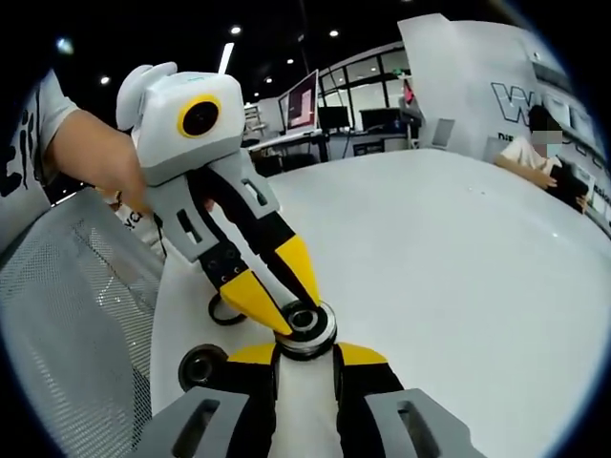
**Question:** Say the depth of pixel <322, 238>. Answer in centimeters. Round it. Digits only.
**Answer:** 24

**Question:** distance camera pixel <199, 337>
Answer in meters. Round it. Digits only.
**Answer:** 0.14

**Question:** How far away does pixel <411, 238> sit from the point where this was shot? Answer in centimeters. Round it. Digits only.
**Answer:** 21

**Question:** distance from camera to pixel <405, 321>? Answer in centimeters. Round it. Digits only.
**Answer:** 13

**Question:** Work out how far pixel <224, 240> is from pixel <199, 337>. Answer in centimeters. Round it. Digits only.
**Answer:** 9

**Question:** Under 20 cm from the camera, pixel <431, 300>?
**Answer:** Yes.

